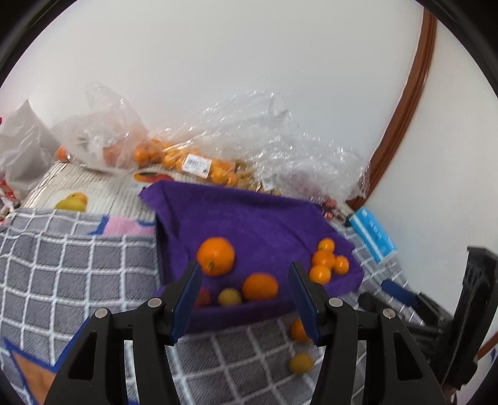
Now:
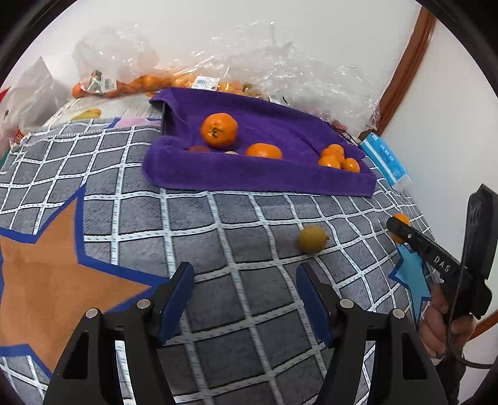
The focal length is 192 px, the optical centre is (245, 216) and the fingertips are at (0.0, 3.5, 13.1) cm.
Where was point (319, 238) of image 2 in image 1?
[307, 365]
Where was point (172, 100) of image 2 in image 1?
[163, 208]
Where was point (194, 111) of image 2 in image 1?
[187, 214]
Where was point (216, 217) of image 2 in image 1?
[220, 360]
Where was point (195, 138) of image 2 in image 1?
[190, 255]
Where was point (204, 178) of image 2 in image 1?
[207, 326]
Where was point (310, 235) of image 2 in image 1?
[300, 363]
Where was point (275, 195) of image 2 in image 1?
[270, 323]
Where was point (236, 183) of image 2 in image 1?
[235, 324]
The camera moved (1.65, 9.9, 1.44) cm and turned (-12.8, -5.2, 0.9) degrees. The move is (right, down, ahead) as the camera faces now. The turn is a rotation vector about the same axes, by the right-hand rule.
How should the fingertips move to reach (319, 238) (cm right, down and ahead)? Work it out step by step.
In image 1: (307, 365)
Lens distortion: too large to triangulate
Estimated depth ≈ 15.5 cm
Right of the camera ≈ 6.3 cm
Down from the camera ≈ 1.9 cm
Offset = (right, down, depth) − fingertips = (6.3, 1.9, 15.5) − (0.0, 3.5, 13.1) = (6.3, -1.6, 2.4) cm
Is that point where the fingertips would close? no
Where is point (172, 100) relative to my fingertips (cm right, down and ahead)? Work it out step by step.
In image 1: (163, 208)
Lens distortion: too large to triangulate
Estimated depth ≈ 21.0 cm
Right of the camera ≈ -9.8 cm
Down from the camera ≈ -15.6 cm
Offset = (right, down, depth) − fingertips = (-9.8, -15.6, 21.0) − (0.0, 3.5, 13.1) = (-9.8, -19.1, 7.9) cm
Is that point where the fingertips would close? no
